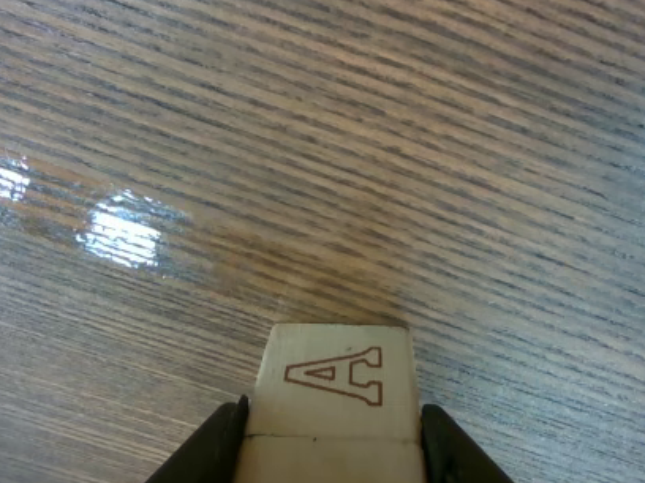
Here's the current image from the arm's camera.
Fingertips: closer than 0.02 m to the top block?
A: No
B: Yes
B
